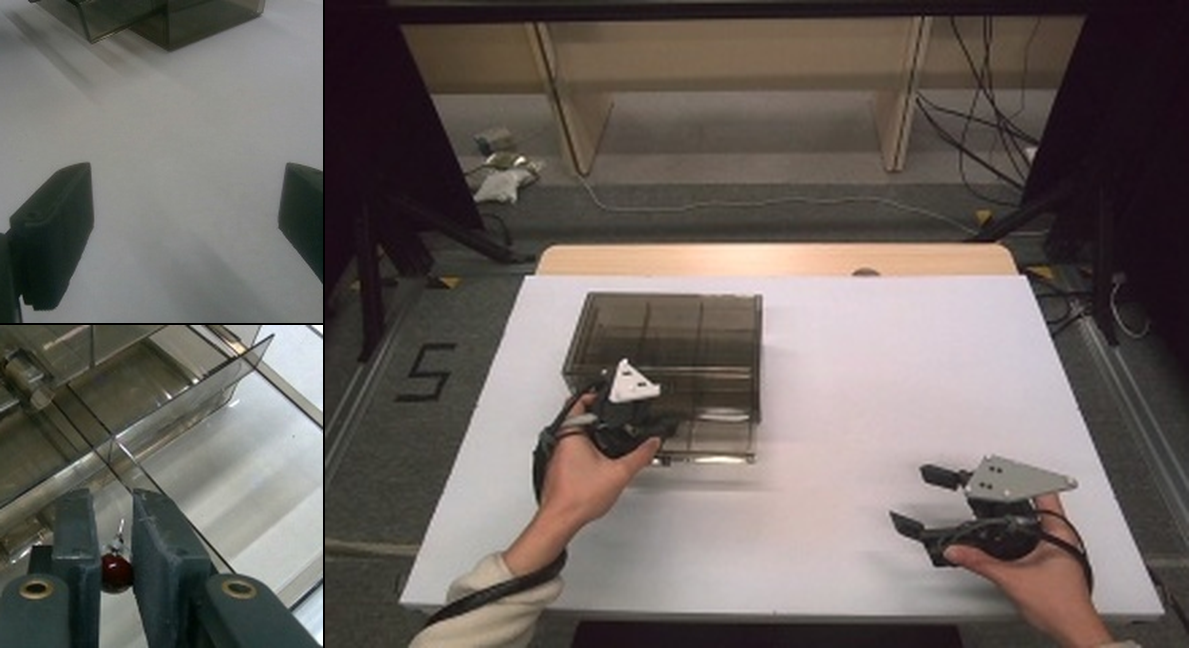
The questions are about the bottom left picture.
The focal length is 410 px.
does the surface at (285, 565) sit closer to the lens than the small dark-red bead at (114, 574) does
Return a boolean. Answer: false
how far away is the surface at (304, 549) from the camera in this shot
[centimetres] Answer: It's about 17.6 centimetres away.
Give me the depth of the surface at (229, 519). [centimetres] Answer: Estimated at 17.7 centimetres.
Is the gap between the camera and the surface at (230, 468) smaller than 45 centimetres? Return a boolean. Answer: true
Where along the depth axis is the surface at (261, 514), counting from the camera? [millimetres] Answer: The depth is 181 millimetres.
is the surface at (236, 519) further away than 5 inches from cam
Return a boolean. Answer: true
